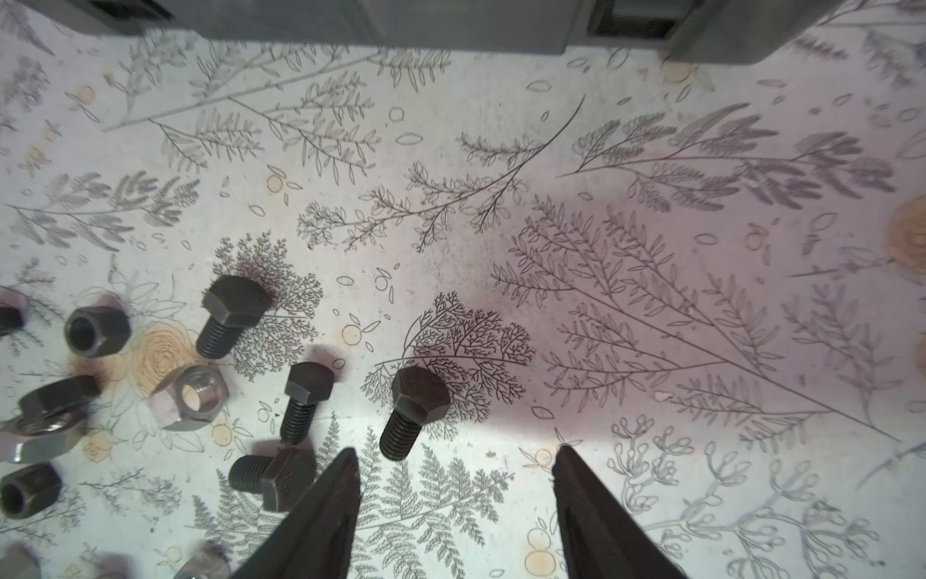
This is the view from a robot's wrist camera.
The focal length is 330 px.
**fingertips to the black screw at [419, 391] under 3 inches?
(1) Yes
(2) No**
(1)

